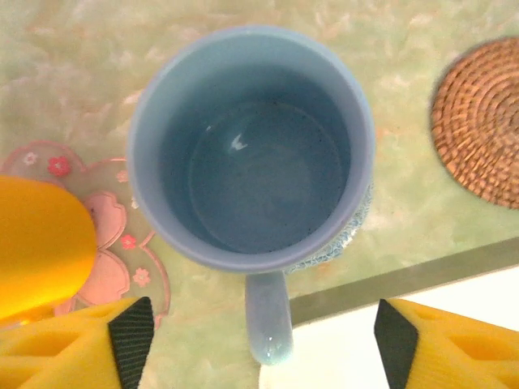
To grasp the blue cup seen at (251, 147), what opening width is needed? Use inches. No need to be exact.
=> 3
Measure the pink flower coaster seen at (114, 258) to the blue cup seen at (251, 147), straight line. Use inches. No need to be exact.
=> 5
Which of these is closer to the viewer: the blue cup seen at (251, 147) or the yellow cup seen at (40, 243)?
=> yellow cup
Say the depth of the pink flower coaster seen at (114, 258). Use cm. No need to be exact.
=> 21
